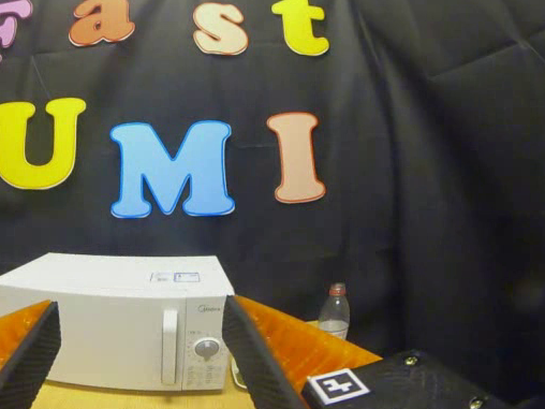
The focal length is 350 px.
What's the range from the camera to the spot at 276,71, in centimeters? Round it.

Roughly 106 centimeters

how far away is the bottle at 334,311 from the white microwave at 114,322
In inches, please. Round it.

Roughly 15 inches

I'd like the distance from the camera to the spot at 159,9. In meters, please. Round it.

Roughly 0.97 meters

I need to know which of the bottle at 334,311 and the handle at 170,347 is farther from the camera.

The bottle

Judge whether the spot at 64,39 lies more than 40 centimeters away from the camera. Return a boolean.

True

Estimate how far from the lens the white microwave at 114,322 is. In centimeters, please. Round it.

Roughly 48 centimeters

